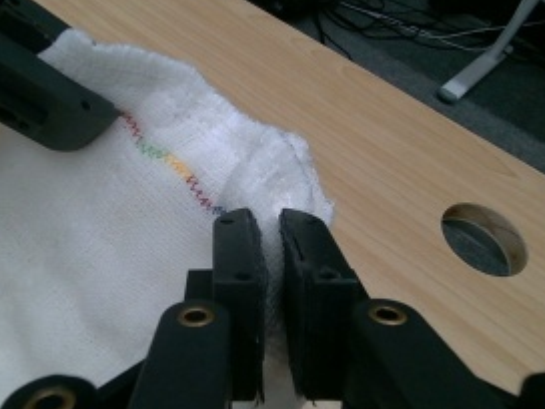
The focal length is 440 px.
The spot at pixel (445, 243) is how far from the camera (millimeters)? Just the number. 247
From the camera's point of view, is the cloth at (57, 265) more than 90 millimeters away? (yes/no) yes
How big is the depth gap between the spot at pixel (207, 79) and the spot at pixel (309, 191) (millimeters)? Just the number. 182
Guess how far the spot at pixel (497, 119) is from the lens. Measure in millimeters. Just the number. 1494
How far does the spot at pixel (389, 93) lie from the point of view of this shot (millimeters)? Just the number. 323
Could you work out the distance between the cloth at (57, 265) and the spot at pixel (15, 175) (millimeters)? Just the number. 40
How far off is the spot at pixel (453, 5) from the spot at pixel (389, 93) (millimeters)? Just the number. 1724
